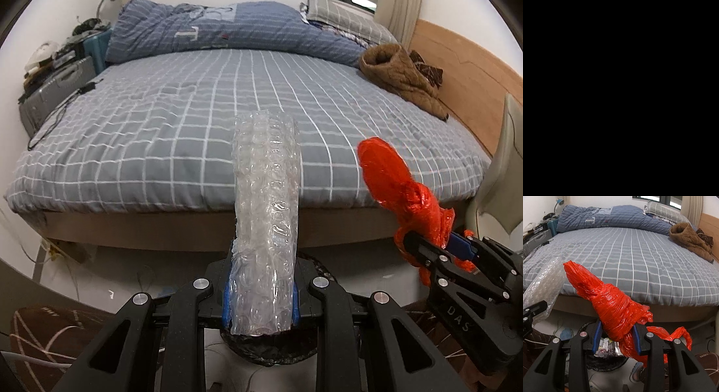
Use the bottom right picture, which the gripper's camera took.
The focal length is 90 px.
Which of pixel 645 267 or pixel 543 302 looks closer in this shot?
pixel 543 302

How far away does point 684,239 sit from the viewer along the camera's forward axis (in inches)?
21.13

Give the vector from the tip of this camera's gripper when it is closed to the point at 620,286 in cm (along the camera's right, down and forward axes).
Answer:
(0.1, -6.1, 15.6)

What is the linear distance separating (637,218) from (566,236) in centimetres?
77.9

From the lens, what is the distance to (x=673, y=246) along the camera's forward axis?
559 mm

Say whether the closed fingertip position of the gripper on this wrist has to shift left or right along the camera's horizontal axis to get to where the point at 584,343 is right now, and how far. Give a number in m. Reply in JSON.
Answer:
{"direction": "left", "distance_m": 0.027}

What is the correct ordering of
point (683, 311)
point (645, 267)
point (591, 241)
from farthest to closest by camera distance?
point (591, 241) → point (683, 311) → point (645, 267)

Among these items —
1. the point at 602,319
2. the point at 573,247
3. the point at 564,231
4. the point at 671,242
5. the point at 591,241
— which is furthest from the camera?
the point at 564,231

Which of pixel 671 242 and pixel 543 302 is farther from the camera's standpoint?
pixel 671 242

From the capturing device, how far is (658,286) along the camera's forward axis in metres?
0.286

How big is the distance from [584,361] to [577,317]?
30.43 inches

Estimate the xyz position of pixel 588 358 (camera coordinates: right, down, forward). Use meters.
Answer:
(-0.170, 0.345, 0.391)

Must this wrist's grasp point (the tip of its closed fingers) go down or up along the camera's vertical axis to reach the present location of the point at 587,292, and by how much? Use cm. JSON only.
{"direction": "up", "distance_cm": 3.9}

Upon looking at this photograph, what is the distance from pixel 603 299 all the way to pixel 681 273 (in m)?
0.370

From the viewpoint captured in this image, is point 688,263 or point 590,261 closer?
point 590,261

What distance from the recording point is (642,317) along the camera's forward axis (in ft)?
0.342

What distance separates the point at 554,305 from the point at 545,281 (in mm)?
422

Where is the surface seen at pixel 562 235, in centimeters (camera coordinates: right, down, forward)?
(-66.6, -67.7, 75.6)

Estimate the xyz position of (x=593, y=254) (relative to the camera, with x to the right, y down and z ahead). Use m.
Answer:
(-0.128, -0.184, 0.387)

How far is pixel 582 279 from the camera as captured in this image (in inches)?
4.05

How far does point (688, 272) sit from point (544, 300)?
507 mm

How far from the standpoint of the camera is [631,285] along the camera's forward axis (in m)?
0.283

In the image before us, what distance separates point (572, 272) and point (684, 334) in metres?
0.180

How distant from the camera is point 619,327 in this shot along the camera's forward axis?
9.4cm

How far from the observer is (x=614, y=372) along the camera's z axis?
0.471m

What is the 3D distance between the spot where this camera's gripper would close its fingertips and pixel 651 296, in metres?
0.192

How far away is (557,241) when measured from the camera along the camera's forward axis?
0.595m
